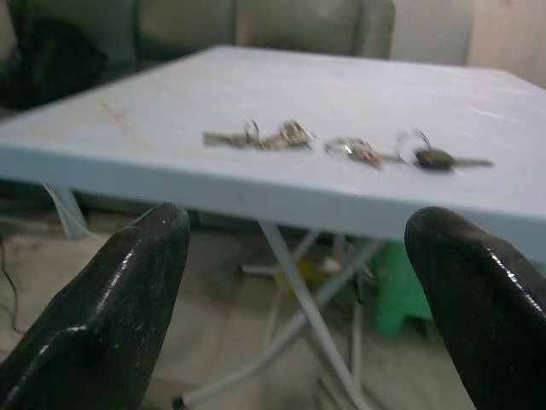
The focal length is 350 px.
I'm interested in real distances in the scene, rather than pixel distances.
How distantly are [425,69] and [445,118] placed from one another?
0.404 meters

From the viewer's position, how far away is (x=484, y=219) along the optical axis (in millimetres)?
276

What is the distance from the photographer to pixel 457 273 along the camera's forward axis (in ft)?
0.250

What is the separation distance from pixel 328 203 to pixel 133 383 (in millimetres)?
249

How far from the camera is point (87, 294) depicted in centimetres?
6.0

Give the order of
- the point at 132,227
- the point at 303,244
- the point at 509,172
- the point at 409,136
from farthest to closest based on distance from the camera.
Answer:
the point at 303,244, the point at 409,136, the point at 509,172, the point at 132,227

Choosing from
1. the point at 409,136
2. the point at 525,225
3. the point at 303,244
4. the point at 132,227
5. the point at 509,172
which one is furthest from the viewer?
the point at 303,244

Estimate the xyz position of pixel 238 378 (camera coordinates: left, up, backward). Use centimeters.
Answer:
(7.9, -42.2, -81.7)

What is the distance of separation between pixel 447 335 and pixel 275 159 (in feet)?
0.888

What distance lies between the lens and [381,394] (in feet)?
2.874

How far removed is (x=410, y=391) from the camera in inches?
34.67

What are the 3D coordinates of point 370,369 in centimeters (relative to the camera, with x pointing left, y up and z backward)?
(-26.7, -45.9, -93.7)

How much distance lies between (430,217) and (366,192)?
0.666 ft

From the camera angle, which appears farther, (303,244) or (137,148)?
(303,244)

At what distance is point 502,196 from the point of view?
28.8cm

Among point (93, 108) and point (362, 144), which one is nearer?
point (362, 144)

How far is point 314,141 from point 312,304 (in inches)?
14.00

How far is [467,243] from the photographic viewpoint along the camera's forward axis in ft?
0.244

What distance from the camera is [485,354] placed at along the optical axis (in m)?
0.068

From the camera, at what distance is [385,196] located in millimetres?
289

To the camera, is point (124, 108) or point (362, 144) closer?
point (362, 144)

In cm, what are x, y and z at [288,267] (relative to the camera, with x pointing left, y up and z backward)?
(-2.8, -11.6, -59.6)

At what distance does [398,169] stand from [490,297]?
276mm
